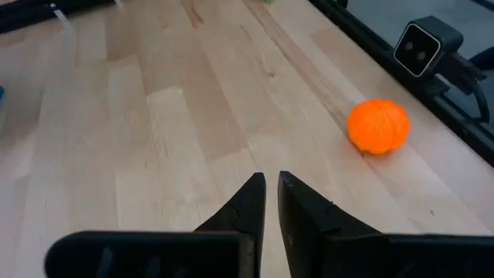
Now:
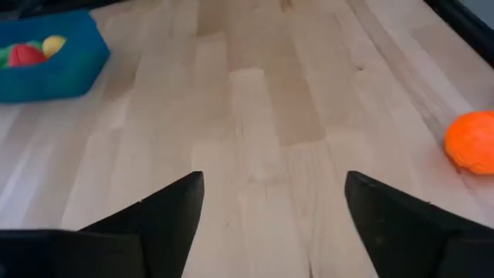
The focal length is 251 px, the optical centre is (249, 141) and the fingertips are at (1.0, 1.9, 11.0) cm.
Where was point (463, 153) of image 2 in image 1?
[362, 139]
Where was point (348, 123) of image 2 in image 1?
[267, 128]
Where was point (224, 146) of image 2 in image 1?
[148, 173]
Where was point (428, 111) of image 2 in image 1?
[332, 105]
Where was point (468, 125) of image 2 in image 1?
[362, 114]
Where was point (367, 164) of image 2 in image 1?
[288, 162]
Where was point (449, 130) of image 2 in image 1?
[349, 120]
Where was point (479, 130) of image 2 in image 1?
[369, 118]
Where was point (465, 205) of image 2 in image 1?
[373, 184]
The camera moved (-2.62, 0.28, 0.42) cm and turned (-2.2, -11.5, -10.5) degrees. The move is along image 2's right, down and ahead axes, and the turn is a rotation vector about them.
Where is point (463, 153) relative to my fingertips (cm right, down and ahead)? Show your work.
In image 1: (362, 139)
Lens distortion: small, but the parallax is too slight for a reliable depth
Estimated depth ≈ 19.7 cm
Right of the camera ≈ 17.1 cm
Down from the camera ≈ 0.9 cm
From the fingertips = (right, down, depth) - fingertips = (17.1, 0.9, 19.7) - (1.0, 1.9, 11.0) = (16.1, -1.0, 8.7) cm
Between the fingers? no
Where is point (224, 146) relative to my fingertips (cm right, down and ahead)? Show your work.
In image 1: (148, 173)
Lens distortion: small
Corrected for the turn = (148, 173) rotated by (2.2, 11.5, 10.5) degrees = (200, 148)
Shift in x = 200 - 224 = -24 px
Pixels from centre = 200 - 249 = -49 px
Depth = (focal length · move right - pixels from centre · move ahead) / shift = (251 · (-2.62) - (-49) · 0.42) / (-24) = (-657.62 - (-20.58)) / (-24) = -637.04 / (-24) = 26.5 cm
Right of the camera = (x - centre x) · depth / focal length = (224 - 249) · 26.5 / 251 = -2.6 cm
Down from the camera = (y - centre y) · depth / focal length = (146 - 141) · 26.5 / 251 = 0.5 cm
From the fingertips = (right, down, depth) - fingertips = (-2.6, 0.5, 26.5) - (1.0, 1.9, 11.0) = (-3.6, -1.4, 15.5) cm
Between the fingers? no
